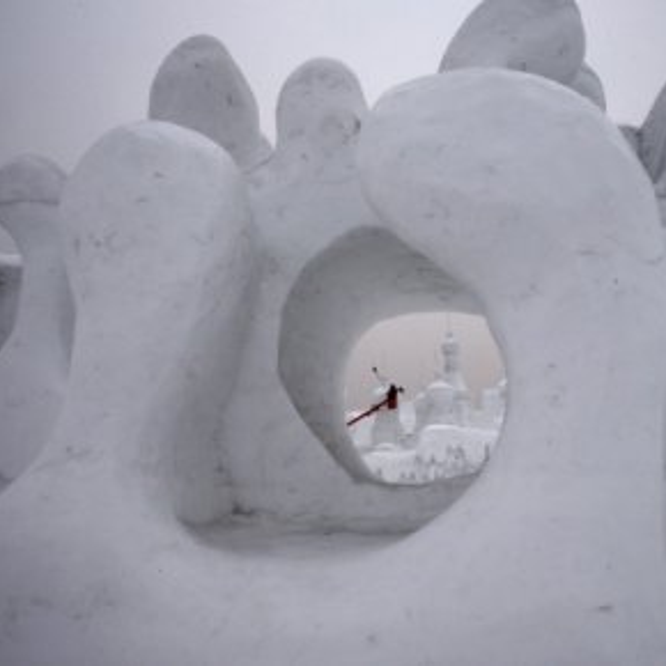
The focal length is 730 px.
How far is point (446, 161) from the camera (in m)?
2.446
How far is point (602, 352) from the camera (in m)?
2.290
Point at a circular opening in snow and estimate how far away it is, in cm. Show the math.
Location: (345, 320)
Edges: (336, 462), (377, 228)
Apparent size = √((377 − 336)² + (462 − 228)²) = 238 px
True size ≈ 123.6 cm
Distance = focal length × true size ÷ apparent size = 730 × 123.6 ÷ 238 = 379.1 cm
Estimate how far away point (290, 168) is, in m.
3.374
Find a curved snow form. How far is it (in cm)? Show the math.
Location: (210, 99)
Edges: (171, 53), (262, 159)
Apparent size = √((262 − 171)² + (159 − 53)²) = 140 px
True size ≈ 69.8 cm
Distance = focal length × true size ÷ apparent size = 730 × 69.8 ÷ 140 = 364.0 cm
